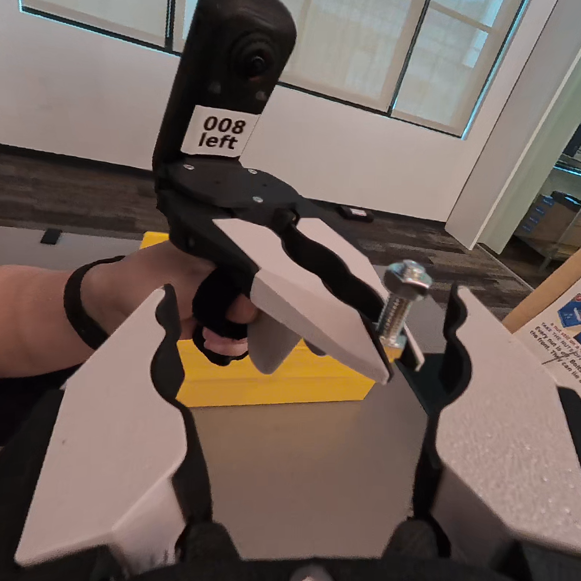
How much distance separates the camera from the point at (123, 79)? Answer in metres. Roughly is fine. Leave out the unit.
2.46

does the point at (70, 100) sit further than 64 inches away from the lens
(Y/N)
Y

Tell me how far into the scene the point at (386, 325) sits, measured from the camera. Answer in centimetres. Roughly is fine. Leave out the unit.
15

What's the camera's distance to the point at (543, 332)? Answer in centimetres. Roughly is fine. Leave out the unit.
39

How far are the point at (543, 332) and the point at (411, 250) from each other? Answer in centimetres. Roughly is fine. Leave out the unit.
270

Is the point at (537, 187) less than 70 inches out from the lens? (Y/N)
N

